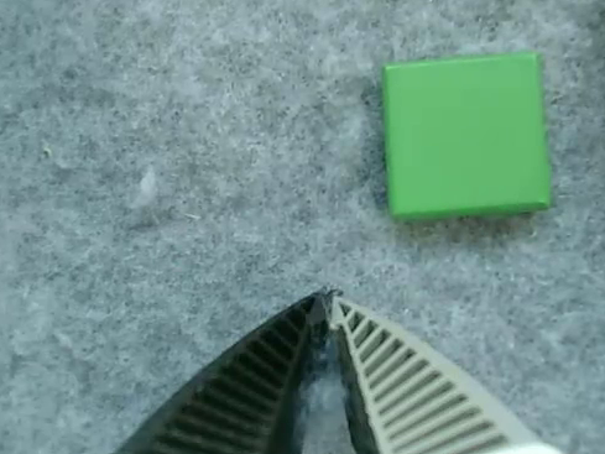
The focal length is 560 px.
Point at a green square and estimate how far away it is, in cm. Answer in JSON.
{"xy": [465, 134], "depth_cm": 12.2}
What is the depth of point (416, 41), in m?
0.133
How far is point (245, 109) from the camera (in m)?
0.137
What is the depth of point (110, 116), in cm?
14.1
